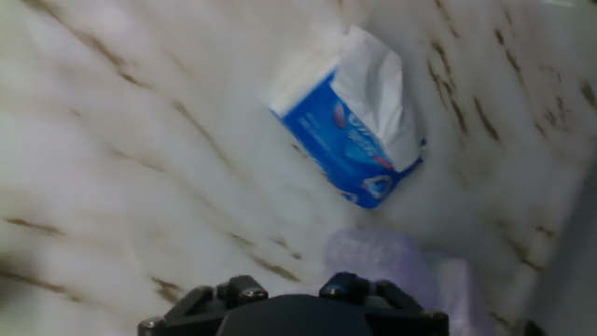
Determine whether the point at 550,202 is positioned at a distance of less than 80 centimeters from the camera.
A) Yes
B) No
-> A)
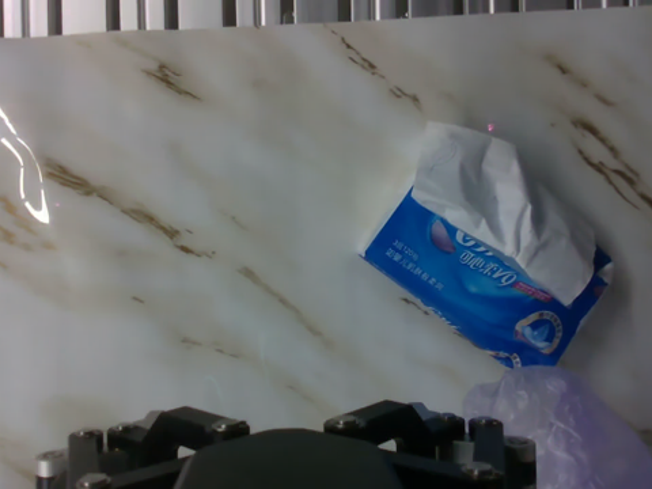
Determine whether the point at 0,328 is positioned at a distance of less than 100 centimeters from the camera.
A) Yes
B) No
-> A)
